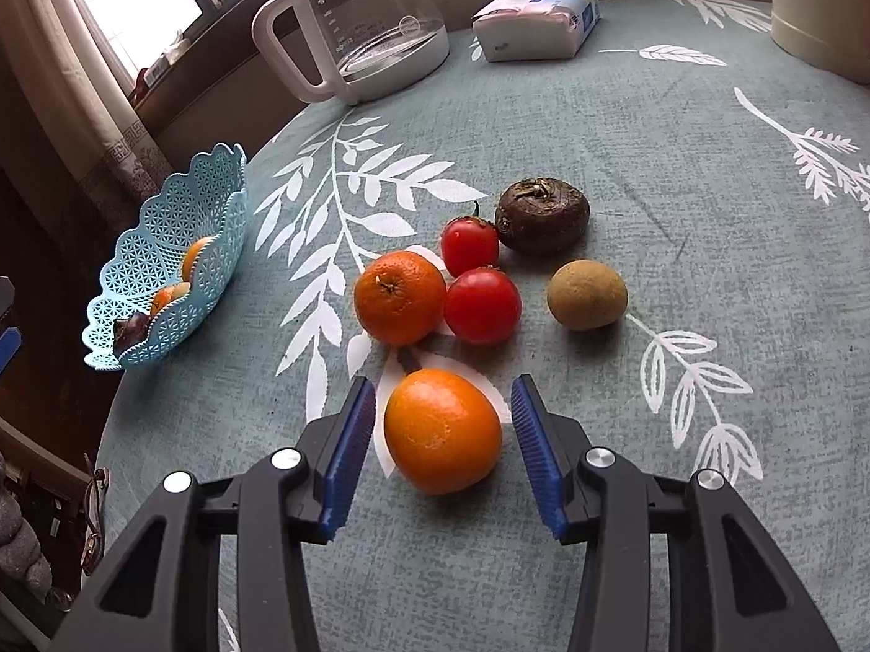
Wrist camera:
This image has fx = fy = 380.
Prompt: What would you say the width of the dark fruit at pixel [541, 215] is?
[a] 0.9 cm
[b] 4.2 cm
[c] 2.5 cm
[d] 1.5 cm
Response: b

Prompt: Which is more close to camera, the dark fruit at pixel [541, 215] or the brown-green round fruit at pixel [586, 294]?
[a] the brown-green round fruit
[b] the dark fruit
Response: a

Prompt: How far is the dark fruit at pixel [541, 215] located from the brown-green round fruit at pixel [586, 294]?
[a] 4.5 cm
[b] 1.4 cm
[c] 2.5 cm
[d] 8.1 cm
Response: a

